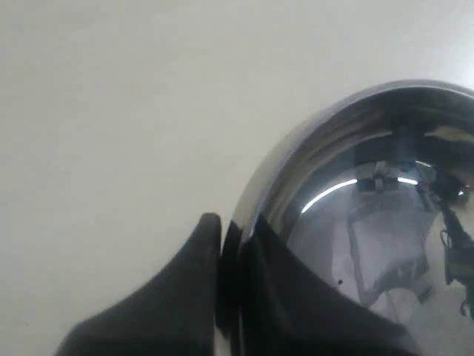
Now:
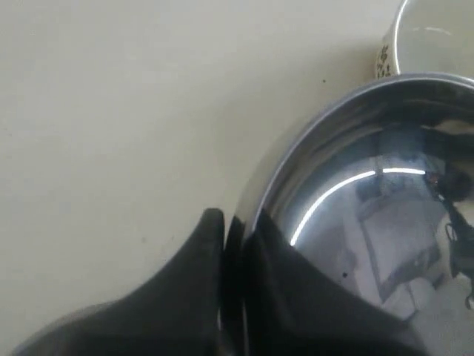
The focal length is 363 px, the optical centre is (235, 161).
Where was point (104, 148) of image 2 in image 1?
out of view
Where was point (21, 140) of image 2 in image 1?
out of view
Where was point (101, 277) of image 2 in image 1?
out of view
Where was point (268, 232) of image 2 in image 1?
on the gripper
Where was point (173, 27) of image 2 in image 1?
hidden
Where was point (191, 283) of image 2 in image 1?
on the gripper
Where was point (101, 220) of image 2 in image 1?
out of view
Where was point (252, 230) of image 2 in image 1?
on the gripper
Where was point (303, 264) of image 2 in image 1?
on the gripper
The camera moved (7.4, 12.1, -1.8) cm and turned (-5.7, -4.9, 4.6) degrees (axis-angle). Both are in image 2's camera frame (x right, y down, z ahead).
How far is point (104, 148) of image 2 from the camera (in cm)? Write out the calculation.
Same point in image 1: out of view, so can't triangulate
Estimated depth ≈ 22.6 cm
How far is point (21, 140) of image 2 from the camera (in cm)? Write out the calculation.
Same point in image 1: out of view, so can't triangulate
Estimated depth ≈ 21.5 cm
